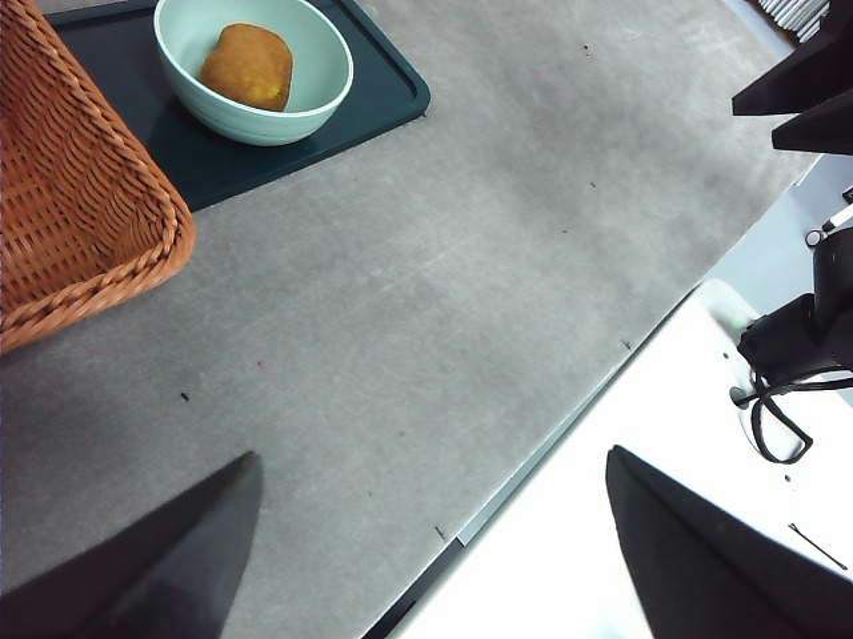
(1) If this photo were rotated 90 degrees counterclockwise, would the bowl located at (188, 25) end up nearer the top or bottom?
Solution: bottom
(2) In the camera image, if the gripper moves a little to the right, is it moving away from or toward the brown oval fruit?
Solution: away from
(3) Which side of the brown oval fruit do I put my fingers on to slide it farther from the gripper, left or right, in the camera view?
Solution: right
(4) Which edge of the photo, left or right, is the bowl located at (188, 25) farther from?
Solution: right
